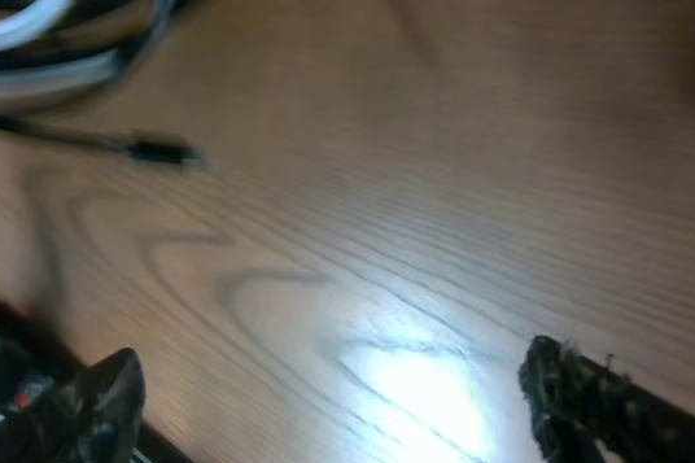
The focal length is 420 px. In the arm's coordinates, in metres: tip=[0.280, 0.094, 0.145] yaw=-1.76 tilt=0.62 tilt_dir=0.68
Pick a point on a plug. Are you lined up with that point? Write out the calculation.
Plug: at (165, 153)
Spot straight below the gripper: (459, 284)
Offset right in the image: about -0.234 m
Offset up in the image: about 0.088 m
Image right, in the arm's axes = (cos(yaw), sin(yaw)) = (cos(-1.76), sin(-1.76)) = (-0.188, -0.982)
Image up, in the arm's axes = (-sin(yaw), cos(yaw)) = (0.982, -0.188)
Move = offset right * image right + offset up * image up = -0.234 * (-0.188, -0.982) + 0.088 * (0.982, -0.188) = (0.130, 0.213) m
Goal = tip + move = (0.280, 0.094) + (0.130, 0.213) = (0.410, 0.307) m
Distance to move = sqrt(0.130^2 + 0.213^2) = 0.250 m
Lined up (within 0.02 m)? 0.250 >= 0.02, so no
